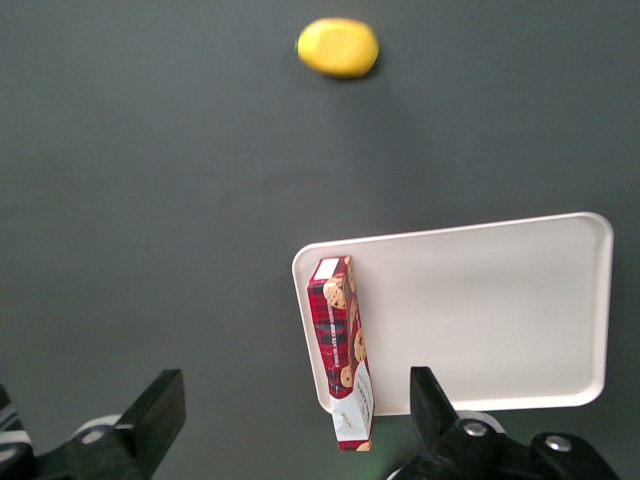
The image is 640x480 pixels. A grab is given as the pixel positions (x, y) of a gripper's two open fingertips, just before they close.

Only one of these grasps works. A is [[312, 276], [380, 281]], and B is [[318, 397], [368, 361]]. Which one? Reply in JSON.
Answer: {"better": "B", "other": "off_balance"}

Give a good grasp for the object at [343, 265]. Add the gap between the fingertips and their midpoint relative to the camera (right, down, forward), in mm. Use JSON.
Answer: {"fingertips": [[309, 362], [372, 369]], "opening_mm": 78, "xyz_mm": [22, 148, 476]}

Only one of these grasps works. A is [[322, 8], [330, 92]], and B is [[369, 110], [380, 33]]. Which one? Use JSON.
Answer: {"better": "A", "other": "slips"}

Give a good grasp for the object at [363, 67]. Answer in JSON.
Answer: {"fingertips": [[337, 86], [340, 14]]}

